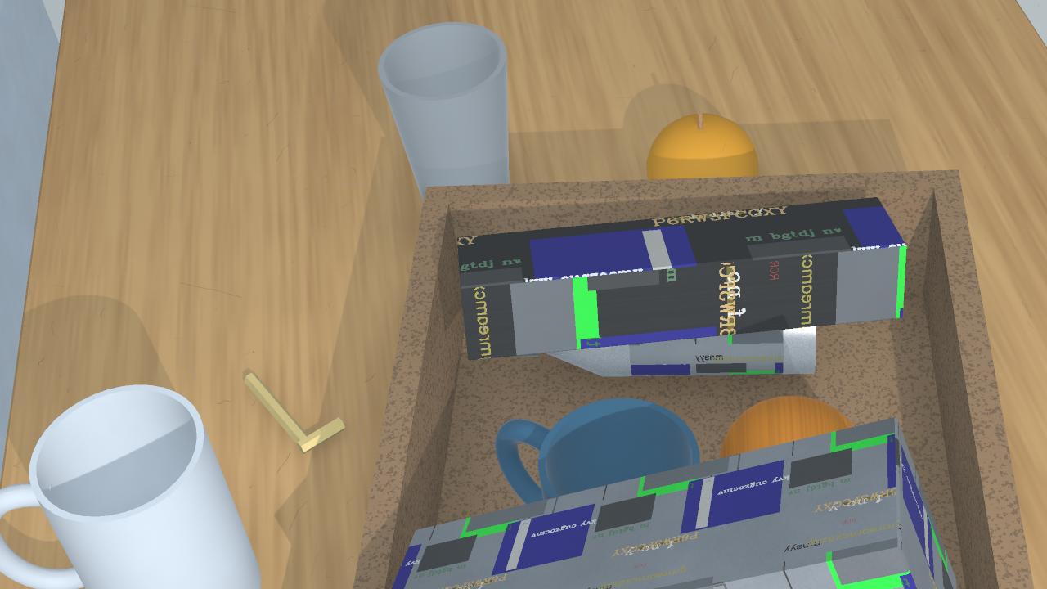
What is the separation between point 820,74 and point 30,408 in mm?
489

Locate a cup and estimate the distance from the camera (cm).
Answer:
(455, 122), 79.9 cm

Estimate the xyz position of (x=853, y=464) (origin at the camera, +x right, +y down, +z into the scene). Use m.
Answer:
(0.112, 0.057, 0.525)

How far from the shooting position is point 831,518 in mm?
504

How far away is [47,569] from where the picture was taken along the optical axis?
69.2cm

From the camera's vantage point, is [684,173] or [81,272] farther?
[81,272]

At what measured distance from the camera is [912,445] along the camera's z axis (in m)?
0.723

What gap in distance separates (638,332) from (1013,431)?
187 mm

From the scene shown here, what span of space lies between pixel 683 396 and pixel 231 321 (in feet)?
0.818

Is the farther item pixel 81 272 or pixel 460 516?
pixel 81 272

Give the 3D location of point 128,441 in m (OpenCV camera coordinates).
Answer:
(-0.174, 0.065, 0.685)

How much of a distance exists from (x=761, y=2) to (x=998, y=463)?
447mm

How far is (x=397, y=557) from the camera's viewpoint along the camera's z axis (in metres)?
0.635

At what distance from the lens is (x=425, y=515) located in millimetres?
696

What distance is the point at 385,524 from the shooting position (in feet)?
2.079

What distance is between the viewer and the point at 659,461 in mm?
665

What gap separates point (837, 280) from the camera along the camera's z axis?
0.686m

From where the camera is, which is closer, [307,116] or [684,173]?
[684,173]
